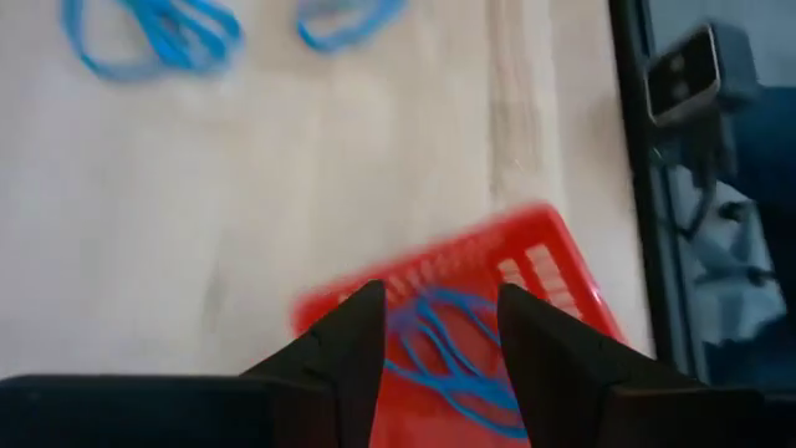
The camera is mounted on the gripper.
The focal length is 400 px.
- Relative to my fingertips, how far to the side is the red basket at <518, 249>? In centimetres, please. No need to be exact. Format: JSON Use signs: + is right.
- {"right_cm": 5}
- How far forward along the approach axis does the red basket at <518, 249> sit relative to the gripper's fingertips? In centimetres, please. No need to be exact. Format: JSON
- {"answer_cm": 8}
